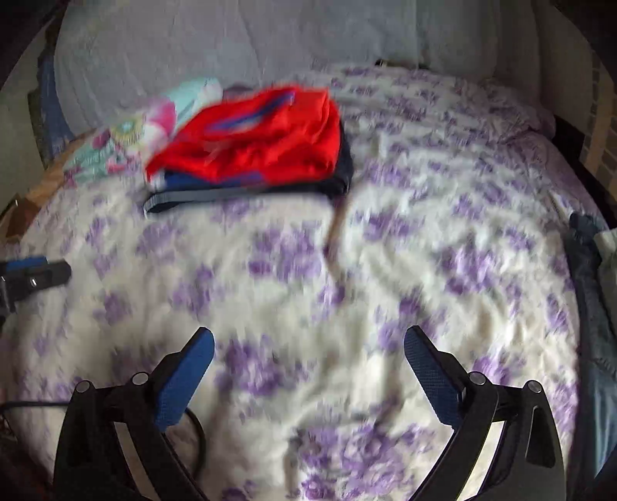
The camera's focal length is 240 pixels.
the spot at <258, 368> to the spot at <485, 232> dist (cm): 25
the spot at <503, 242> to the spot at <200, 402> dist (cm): 30
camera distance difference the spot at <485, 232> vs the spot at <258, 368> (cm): 7
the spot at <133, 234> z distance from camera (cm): 24
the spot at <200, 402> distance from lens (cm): 12
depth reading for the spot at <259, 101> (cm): 25
